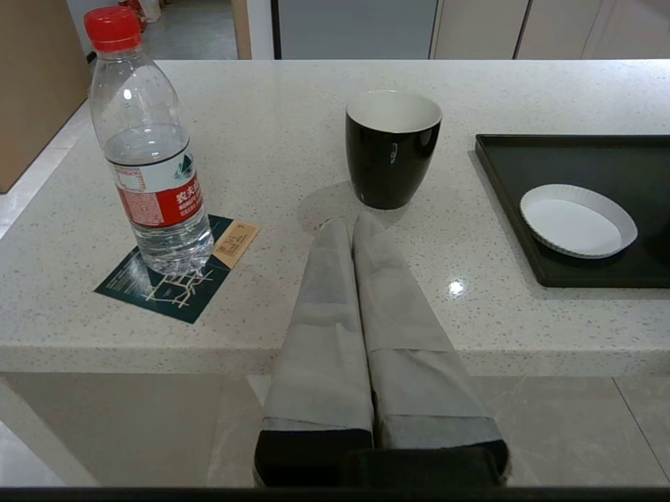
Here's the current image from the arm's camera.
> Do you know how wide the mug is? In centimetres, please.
about 8.1 cm
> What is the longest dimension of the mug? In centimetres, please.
about 12.1 cm
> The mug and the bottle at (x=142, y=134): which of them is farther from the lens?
the mug
